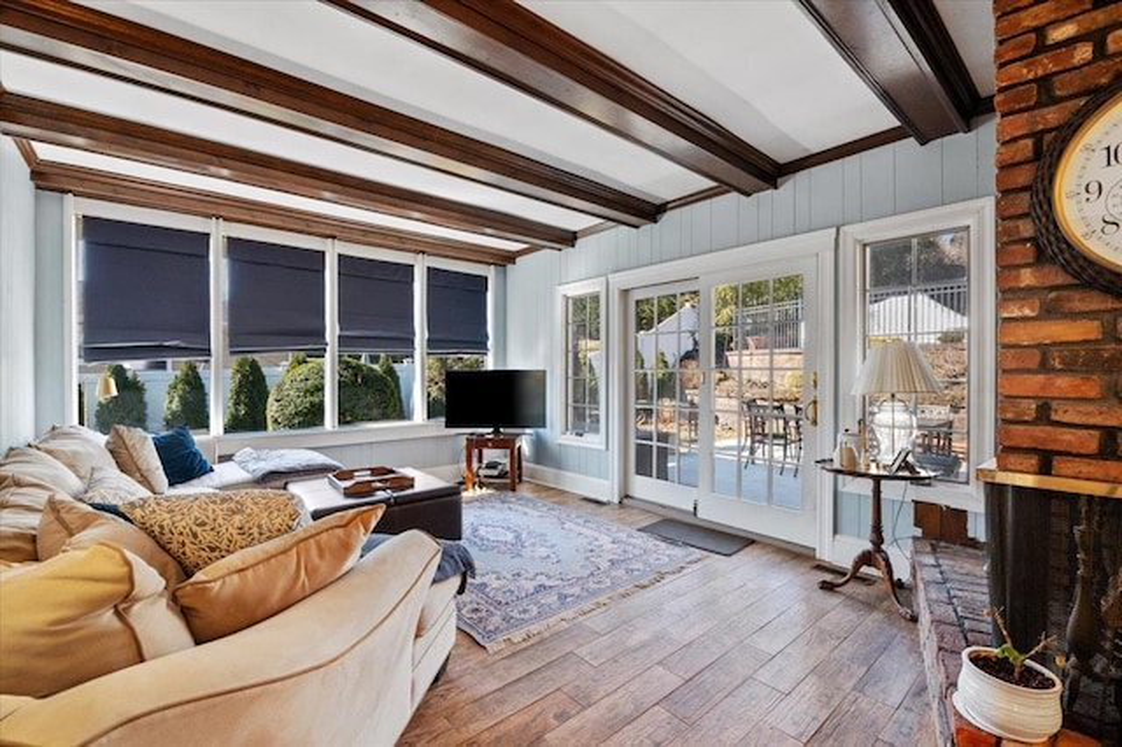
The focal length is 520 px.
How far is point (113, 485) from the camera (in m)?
2.143
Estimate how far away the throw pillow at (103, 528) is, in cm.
125.6
